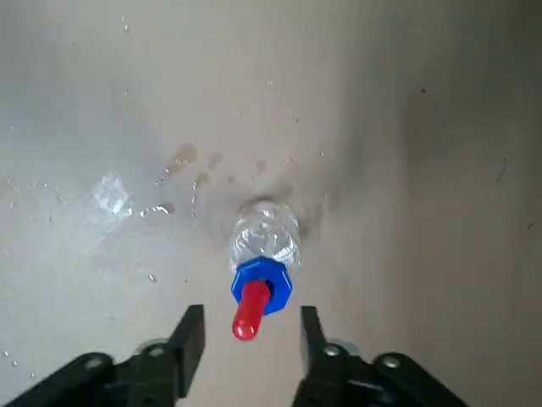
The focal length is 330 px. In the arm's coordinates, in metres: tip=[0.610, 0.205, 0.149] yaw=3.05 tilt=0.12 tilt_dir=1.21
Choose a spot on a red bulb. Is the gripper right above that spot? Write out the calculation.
Red bulb: pixel (247, 311)
Spot straight below the gripper: (255, 308)
Gap right in the image ≈ -0.004 m
Gap up in the image ≈ -0.001 m
Image right, in the arm's axes = (cos(yaw), sin(yaw)) = (cos(3.05), sin(3.05)) = (-0.996, 0.091)
Image up, in the arm's axes = (-sin(yaw), cos(yaw)) = (-0.091, -0.996)
Move = gap right × image right + gap up × image up = -0.004 × (-0.996, 0.091) + (-0.001) × (-0.091, -0.996) = (0.004, 0.001) m
Target = tip + move = (0.610, 0.205) + (0.004, 0.001) = (0.614, 0.206) m
Distance to move = √(0.004² + 0.001²) = 0.004 m
Lined up (within 0.02 m)? 0.004 < 0.02, so yes
